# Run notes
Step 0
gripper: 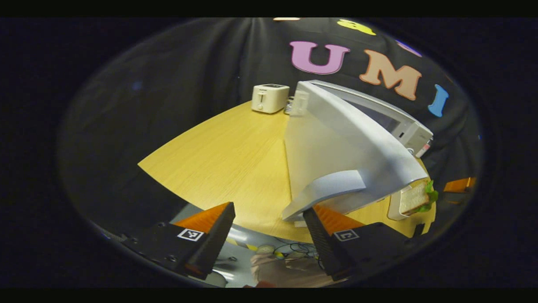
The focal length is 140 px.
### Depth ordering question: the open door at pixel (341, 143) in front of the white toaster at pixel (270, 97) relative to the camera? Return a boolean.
true

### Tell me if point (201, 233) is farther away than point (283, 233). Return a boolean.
false

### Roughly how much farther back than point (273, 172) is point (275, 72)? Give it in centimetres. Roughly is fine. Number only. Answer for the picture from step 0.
35

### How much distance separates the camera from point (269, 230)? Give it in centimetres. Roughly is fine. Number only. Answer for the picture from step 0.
21

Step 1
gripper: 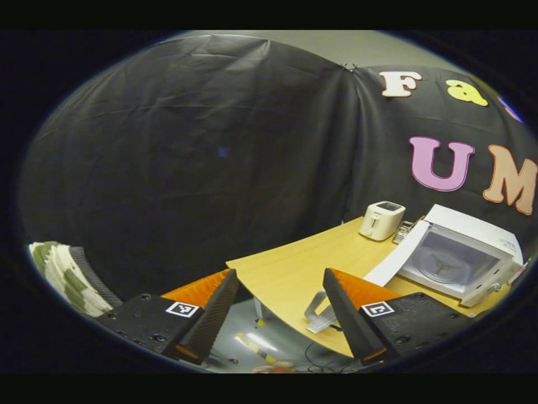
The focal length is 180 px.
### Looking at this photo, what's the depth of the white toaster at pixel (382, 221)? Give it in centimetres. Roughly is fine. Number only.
57

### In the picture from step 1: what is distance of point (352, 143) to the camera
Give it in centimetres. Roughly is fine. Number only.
79

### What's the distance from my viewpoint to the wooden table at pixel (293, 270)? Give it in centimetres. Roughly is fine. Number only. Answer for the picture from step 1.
47

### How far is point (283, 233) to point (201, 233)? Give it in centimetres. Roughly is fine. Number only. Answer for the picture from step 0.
19

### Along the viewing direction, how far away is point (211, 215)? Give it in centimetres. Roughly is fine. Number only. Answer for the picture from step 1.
62

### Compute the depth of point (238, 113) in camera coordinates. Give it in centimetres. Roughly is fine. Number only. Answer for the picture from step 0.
58

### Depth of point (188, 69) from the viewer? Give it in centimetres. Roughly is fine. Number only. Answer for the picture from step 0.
45

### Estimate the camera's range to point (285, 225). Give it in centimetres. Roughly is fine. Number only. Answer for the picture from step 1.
78

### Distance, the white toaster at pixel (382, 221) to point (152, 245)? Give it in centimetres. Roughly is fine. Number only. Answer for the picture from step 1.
87

